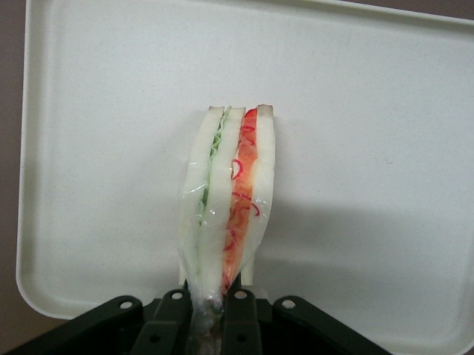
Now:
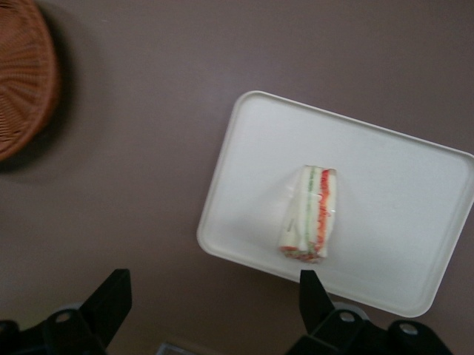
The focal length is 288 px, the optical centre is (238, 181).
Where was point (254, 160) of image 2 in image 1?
[100, 117]
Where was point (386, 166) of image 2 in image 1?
[361, 84]
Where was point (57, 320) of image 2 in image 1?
on the gripper
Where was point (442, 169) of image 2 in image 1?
[466, 72]
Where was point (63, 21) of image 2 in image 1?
out of view
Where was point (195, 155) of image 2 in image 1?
out of view
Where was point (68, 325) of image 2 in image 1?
on the gripper
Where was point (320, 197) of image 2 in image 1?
[236, 169]
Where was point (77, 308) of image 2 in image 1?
on the gripper
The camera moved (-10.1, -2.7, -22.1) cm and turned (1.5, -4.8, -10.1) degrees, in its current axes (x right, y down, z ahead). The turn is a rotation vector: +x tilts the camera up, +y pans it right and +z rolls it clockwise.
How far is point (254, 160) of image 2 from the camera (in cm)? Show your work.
Same point in image 1: (100, 117)
Lens distortion: small
With the camera's turn undone = (100, 117) rotated by (-1.5, 4.8, 10.1) degrees = (141, 107)
Parallax in x = 141 - 254 = -113 px
Pixels from centre = 141 - 238 = -97 px
Depth = (focal length * move right - pixels from centre * move ahead) / parallax = (288 * (-10.1) - (-97) * (-22.1)) / (-113) = (-2908.8 - 2143.7) / (-113) = -5052.5 / (-113) = 44.7 cm
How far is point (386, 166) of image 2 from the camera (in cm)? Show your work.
Same point in image 1: (361, 84)
Lens distortion: small
With the camera's turn undone = (361, 84) rotated by (-1.5, 4.8, 10.1) degrees = (405, 114)
Parallax in y = 114 - 166 = -52 px
Pixels from centre = 114 - 181 = -67 px
Depth = (focal length * move down - pixels from centre * move ahead) / parallax = (288 * (-2.7) - (-67) * (-22.1)) / (-52) = (-777.6 - 1480.7) / (-52) = -2258.3 / (-52) = 43.4 cm
